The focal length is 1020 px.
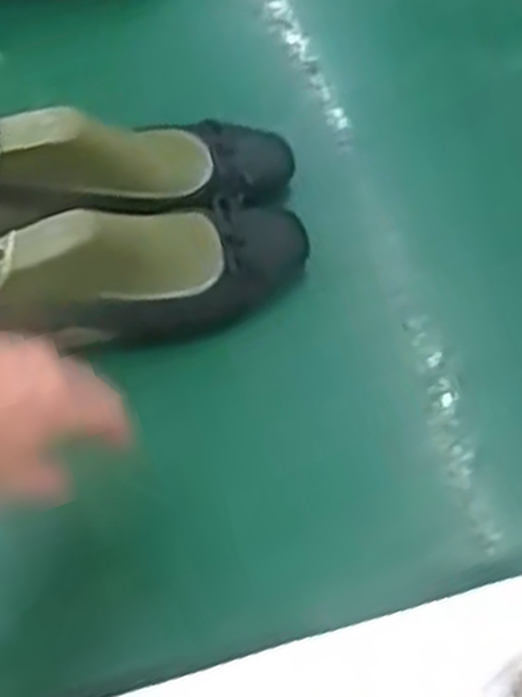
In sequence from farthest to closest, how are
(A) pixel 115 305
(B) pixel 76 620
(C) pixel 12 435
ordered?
(A) pixel 115 305
(B) pixel 76 620
(C) pixel 12 435

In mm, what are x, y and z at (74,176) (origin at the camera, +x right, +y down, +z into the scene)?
(-133, -122, 771)

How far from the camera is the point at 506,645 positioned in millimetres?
598

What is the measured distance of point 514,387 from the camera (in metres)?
0.75

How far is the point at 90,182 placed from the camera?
776 millimetres

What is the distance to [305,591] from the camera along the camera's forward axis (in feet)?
2.21

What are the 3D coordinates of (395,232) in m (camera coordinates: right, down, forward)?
(0.109, -0.091, 0.834)

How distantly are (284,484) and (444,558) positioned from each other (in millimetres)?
122

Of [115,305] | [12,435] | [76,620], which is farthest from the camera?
[115,305]

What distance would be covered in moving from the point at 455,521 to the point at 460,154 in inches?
13.61

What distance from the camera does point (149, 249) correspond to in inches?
28.57

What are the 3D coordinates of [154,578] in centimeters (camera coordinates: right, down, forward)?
(-7.1, 15.4, 67.6)

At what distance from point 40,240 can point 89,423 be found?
0.553 feet

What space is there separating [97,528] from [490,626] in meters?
0.27

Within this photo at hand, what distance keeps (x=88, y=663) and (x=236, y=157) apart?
1.281ft

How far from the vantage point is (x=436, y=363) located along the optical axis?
0.76 meters

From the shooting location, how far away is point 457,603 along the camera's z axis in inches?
24.44

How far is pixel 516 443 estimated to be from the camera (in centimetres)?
73.0

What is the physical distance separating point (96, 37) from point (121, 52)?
0.03 m

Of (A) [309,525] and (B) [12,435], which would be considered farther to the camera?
(A) [309,525]

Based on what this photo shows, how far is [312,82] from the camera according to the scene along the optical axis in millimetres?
899

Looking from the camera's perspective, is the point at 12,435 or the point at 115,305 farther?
the point at 115,305
